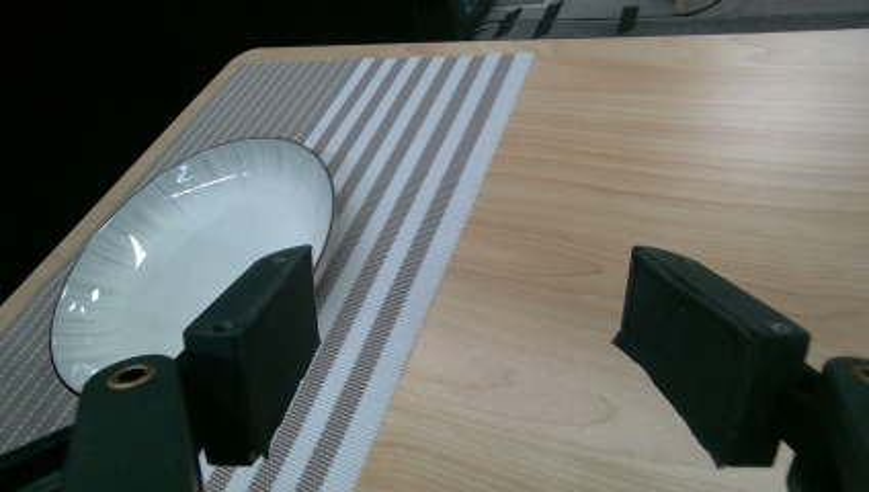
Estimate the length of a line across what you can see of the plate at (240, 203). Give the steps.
True size ~ 18.1 cm
Edges: (51, 327), (329, 176)
Size in pixels = sqrt((329 - 51)**2 + (327 - 176)**2) = 316 px
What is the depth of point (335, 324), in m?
0.237
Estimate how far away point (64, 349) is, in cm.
24.4
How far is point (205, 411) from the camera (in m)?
0.068
